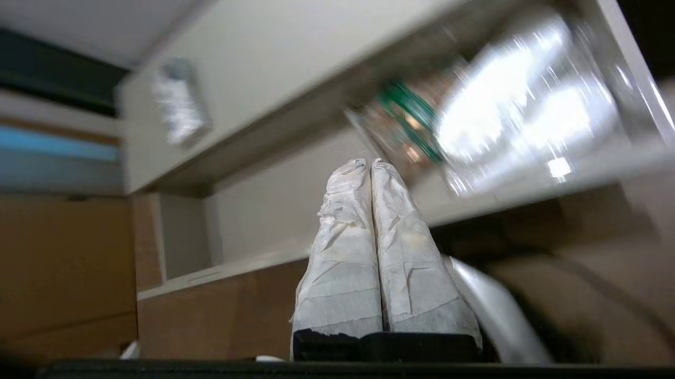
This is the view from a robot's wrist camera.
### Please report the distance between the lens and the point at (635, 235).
0.800 m

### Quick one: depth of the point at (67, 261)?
2.012 m

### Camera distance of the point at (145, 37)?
0.877 m

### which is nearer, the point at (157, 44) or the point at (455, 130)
the point at (455, 130)

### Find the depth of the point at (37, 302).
1.945 m

